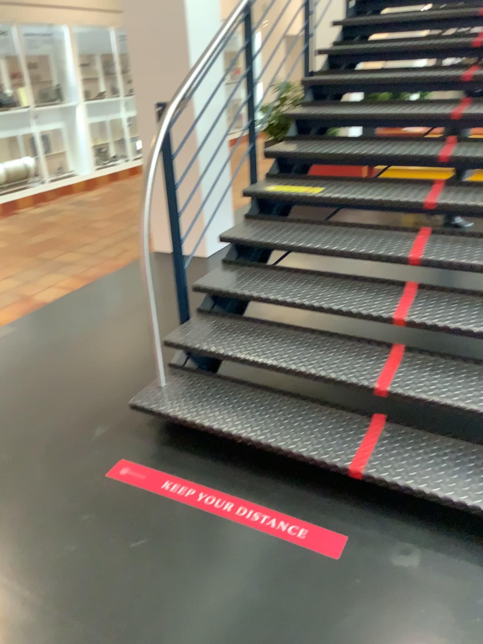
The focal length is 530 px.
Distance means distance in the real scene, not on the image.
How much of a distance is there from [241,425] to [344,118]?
2035mm

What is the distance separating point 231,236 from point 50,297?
170 centimetres

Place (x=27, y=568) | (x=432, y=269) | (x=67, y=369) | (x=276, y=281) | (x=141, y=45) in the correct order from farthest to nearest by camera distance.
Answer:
(x=141, y=45), (x=67, y=369), (x=276, y=281), (x=432, y=269), (x=27, y=568)

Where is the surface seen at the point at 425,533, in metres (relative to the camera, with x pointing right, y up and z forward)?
(0.63, -0.74, 1.80)

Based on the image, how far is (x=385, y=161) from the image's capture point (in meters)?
2.96

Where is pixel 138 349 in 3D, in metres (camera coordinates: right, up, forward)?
(-0.60, -0.20, 3.11)

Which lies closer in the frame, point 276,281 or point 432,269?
point 432,269

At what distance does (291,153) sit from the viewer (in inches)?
123

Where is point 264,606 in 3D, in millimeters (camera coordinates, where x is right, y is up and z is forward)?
(71, -873, 1597)

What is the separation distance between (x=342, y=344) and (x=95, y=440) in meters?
1.17

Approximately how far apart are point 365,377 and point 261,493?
1.96 ft

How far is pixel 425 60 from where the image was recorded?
334cm

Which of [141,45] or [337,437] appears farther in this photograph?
[141,45]

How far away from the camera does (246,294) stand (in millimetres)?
2594

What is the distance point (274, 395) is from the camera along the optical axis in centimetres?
235

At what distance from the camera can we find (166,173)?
7.15 feet

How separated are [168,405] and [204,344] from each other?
0.31 meters

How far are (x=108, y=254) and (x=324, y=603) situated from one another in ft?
12.1

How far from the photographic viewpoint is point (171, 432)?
7.82 feet

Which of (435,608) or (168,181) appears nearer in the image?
(435,608)

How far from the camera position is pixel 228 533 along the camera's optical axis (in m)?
1.84

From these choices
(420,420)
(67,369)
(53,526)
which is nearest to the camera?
(53,526)

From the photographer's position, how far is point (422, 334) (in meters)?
2.39
